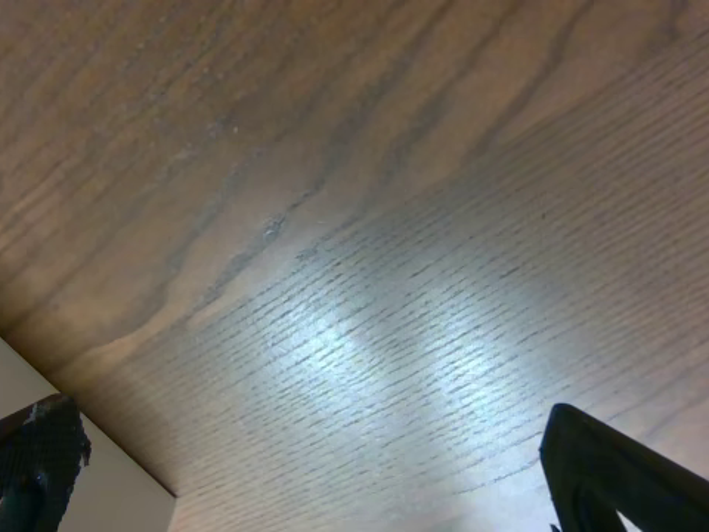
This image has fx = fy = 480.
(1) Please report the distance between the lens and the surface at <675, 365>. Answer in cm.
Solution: 24 cm
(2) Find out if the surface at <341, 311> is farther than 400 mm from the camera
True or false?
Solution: False
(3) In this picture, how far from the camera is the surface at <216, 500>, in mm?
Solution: 273 mm
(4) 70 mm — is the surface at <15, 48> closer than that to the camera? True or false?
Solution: False
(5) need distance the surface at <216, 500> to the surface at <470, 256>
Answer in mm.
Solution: 202 mm
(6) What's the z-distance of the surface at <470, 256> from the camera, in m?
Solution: 0.21 m
